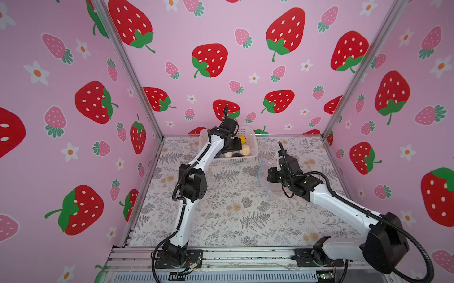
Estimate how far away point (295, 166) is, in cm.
63.0
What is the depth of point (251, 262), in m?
0.75
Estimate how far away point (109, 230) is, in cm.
77.2
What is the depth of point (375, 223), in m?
0.43
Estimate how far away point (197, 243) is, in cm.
79.7
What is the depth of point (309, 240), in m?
0.81
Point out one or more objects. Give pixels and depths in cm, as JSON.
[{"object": "aluminium base rail frame", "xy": [125, 264], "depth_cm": 74.4}]
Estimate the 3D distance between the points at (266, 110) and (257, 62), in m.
0.31
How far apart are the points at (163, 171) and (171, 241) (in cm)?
49.7
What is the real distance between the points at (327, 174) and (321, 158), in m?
0.12
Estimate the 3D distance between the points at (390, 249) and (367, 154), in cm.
59.2
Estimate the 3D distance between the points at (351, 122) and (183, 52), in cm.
100.5
